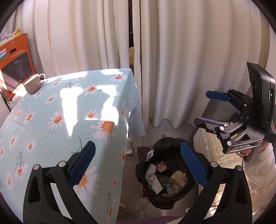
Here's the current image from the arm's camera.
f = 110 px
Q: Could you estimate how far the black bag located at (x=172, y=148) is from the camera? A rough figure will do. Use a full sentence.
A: The camera is separated from the black bag located at (x=172, y=148) by 0.43 m.
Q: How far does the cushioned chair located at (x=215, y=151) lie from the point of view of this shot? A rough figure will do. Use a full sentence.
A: In camera coordinates, the cushioned chair located at (x=215, y=151) has a depth of 0.47 m.
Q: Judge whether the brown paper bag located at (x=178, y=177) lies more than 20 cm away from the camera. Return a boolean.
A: True
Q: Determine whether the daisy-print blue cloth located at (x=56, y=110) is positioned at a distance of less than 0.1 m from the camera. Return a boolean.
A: False
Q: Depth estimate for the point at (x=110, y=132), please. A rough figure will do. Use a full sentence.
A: The distance from the camera to the point at (x=110, y=132) is 0.18 m.
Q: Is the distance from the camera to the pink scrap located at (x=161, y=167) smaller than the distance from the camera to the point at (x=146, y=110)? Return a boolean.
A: True
